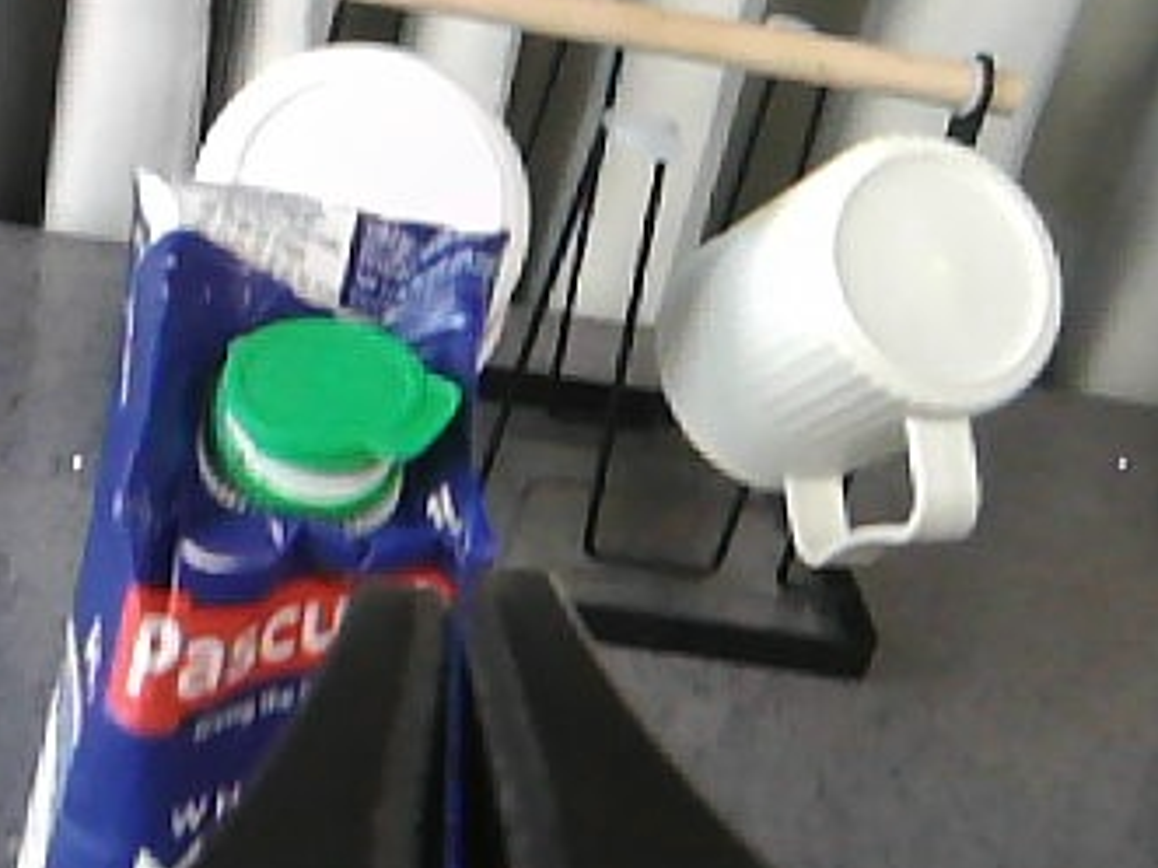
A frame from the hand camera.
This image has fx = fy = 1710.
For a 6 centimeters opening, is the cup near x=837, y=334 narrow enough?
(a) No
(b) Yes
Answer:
a
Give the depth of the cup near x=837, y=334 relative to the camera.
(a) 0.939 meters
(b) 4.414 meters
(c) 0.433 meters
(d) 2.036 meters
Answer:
c
